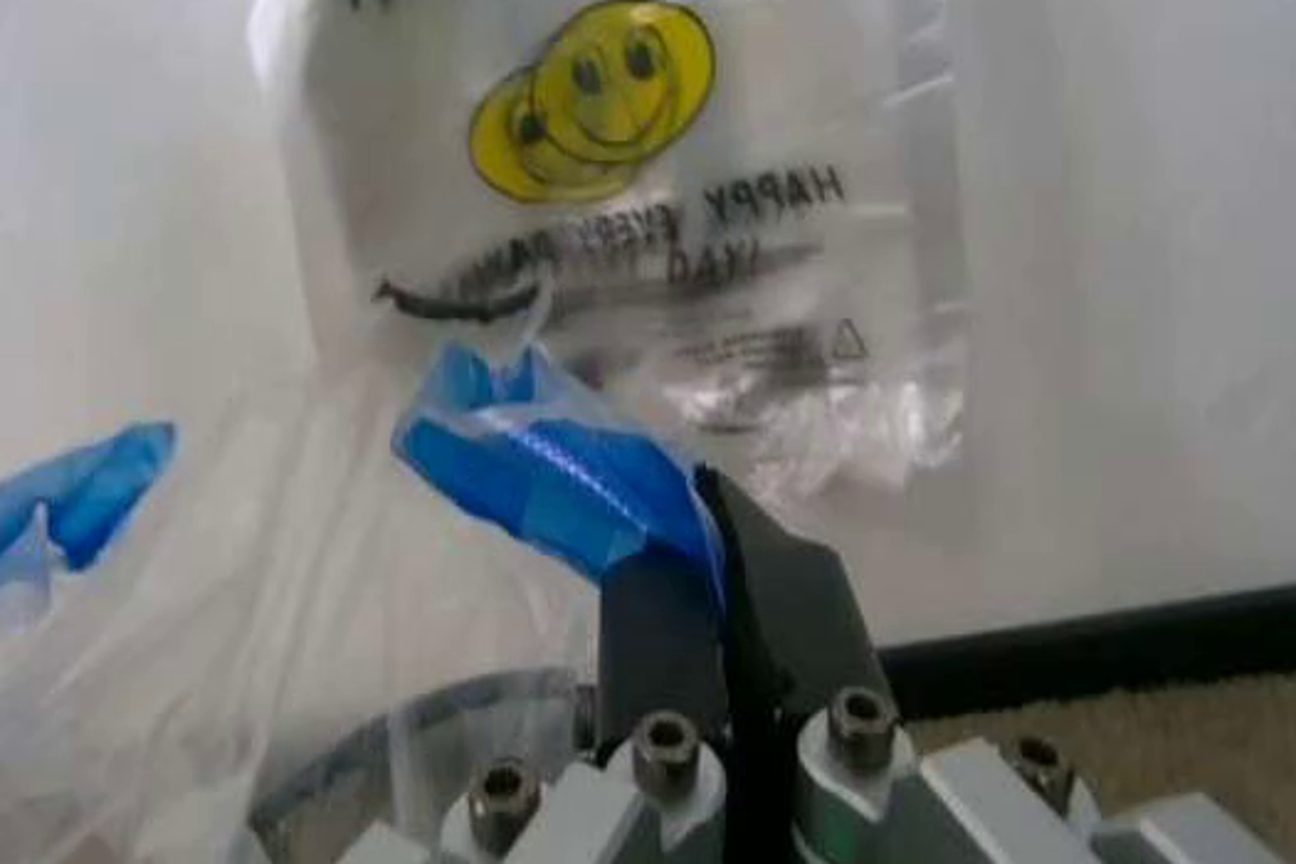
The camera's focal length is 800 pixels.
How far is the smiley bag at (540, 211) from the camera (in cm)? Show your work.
Physical span ≈ 31.2 cm
Endpoints: (294, 211), (959, 211)
Span in the image = 959 − 294 = 665 px
Depth = focal length × physical span / span in the image = 800 × 31.2 / 665 = 37.5 cm
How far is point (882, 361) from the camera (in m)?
0.399
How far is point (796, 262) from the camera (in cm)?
40.3
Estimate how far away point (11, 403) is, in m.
0.575
